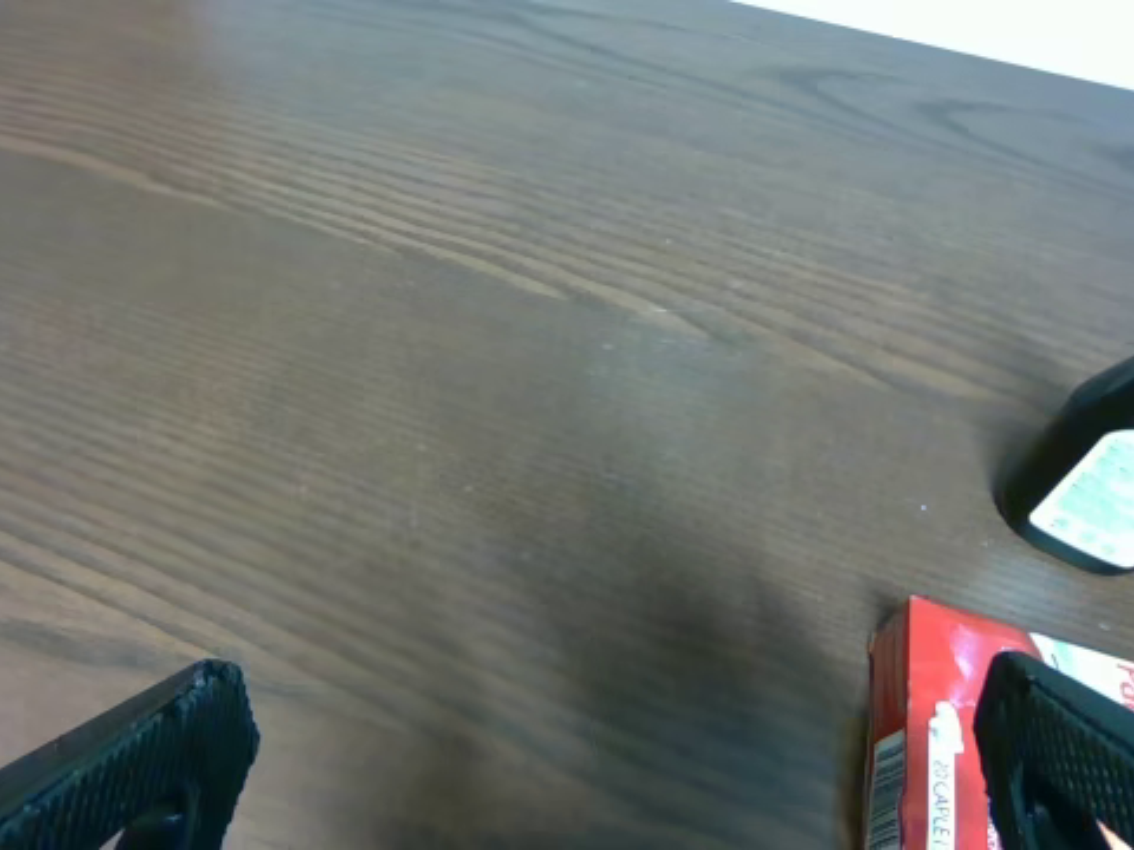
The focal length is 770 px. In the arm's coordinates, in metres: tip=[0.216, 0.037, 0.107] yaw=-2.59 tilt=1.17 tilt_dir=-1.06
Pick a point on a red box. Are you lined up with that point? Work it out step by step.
Red box: pixel (934, 648)
Going straight down, the gripper lands: below the image
Offset right in the image ≈ 0.102 m
Offset up in the image ≈ 0.053 m
Image right, in the arm's axes = (cos(yaw), sin(yaw)) = (cos(-2.59), sin(-2.59)) = (-0.852, -0.524)
Image up, in the arm's axes = (-sin(yaw), cos(yaw)) = (0.524, -0.852)
Move = offset right × image right + offset up × image up = 0.102 × (-0.852, -0.524) + 0.053 × (0.524, -0.852) = (-0.059, -0.099) m
Target = tip + move = (0.216, 0.037) + (-0.059, -0.099) = (0.157, -0.062) m
Length of the move = √((-0.059)² + (-0.099)²) = 0.115 m
Lined up (within 0.02 m)? 0.115 ≥ 0.02, so no
